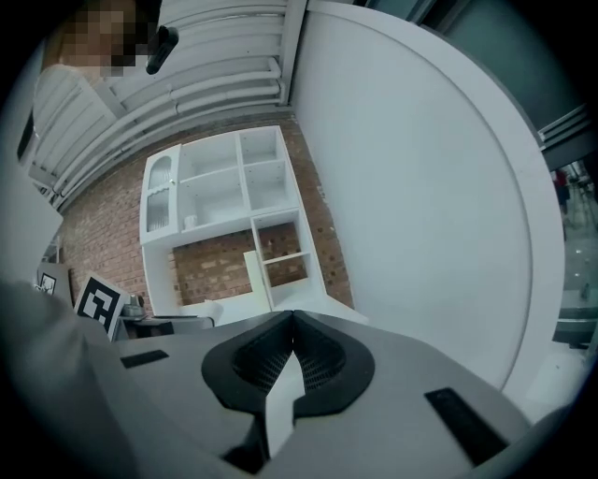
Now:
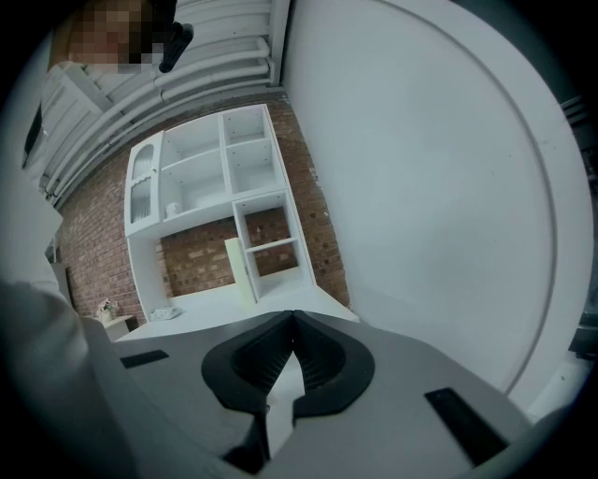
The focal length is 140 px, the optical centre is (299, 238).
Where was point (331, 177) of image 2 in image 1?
[338, 195]
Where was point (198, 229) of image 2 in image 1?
[212, 241]
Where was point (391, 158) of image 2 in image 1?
[393, 183]
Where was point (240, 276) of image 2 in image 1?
[257, 286]
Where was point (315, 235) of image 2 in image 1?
[322, 248]
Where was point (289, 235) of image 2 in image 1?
[299, 248]
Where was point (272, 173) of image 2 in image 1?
[284, 191]
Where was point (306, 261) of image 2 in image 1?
[316, 273]
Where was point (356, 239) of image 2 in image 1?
[361, 252]
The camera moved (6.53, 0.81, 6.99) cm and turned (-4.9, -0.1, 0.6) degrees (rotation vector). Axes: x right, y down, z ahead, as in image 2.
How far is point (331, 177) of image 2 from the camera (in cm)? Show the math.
In image 1: (338, 195)
Lens distortion: small
Corrected for the turn = (338, 195) rotated by (4.9, 0.1, -0.6) degrees = (339, 181)
Parallax in x = 339 - 331 = 8 px, too small to triangulate
Depth: about 82.4 cm
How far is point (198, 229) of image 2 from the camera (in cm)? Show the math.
In image 1: (212, 241)
Lens distortion: too large to triangulate
Depth: about 83.4 cm
